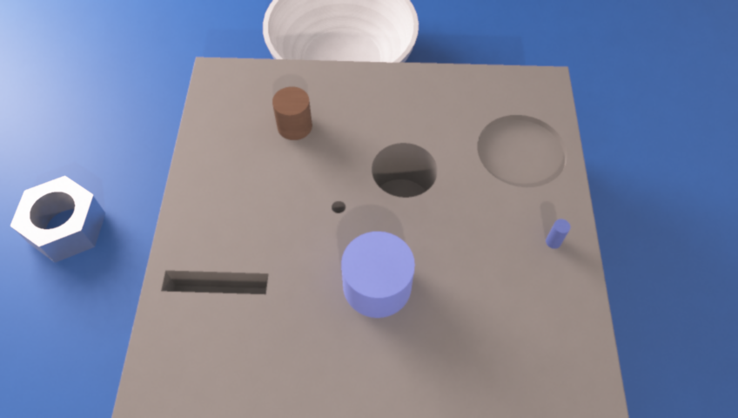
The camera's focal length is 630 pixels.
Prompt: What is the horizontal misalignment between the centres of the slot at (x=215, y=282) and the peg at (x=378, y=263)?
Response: 0.07 meters.

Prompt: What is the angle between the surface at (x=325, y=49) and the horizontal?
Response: 0 deg.

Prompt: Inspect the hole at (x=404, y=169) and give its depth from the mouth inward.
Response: 0.03 meters.

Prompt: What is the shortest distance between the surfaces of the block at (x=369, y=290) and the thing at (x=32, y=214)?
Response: 0.06 meters.

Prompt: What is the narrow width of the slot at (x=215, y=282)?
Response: 0.01 meters.

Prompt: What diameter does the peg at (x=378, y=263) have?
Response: 0.03 meters.

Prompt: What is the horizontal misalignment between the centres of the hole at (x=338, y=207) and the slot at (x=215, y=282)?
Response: 0.06 meters.

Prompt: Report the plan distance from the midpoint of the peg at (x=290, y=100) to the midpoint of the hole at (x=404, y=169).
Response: 0.06 meters.

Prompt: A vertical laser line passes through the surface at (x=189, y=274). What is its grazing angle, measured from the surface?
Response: 2 deg.

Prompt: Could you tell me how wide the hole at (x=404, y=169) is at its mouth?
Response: 0.03 meters.

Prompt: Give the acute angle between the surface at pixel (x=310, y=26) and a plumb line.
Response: 48 deg.

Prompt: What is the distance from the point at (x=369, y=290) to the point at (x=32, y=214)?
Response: 0.21 meters.

